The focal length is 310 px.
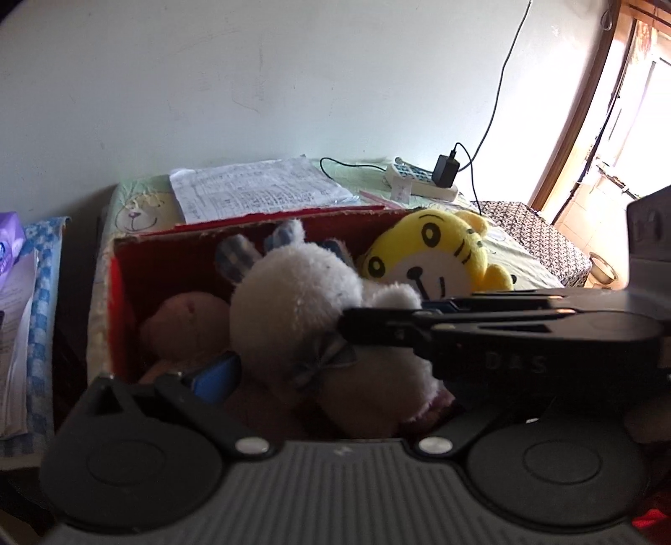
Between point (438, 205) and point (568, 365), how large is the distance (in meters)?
0.620

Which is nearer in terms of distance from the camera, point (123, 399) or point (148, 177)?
point (123, 399)

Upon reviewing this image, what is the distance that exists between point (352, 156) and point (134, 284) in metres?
0.614

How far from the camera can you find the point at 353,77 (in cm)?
55.7

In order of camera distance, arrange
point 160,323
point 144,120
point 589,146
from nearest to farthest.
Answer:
point 160,323 < point 144,120 < point 589,146

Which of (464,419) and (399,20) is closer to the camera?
(464,419)

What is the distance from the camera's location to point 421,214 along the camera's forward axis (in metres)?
0.252

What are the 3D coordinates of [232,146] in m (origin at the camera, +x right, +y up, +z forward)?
(-0.220, 0.257, 0.540)

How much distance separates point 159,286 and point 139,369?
0.069m

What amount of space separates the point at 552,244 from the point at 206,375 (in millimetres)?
1266

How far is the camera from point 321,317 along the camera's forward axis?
0.461 feet

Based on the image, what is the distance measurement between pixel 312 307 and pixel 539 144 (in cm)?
137.6

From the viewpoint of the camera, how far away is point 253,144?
0.561 m

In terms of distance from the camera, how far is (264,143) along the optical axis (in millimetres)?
573

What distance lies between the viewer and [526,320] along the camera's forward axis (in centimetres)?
9.5

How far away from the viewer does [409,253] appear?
241 mm

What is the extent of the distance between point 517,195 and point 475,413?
1.449 meters

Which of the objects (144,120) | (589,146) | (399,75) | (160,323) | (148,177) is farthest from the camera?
(589,146)

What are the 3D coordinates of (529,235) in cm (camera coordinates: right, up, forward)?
(68.3, 16.0, 100.7)

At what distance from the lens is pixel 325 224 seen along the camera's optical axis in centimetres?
25.4

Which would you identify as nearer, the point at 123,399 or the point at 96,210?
the point at 123,399

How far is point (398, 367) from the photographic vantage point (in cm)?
13.7

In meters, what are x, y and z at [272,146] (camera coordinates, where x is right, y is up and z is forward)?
(-0.149, 0.270, 0.587)
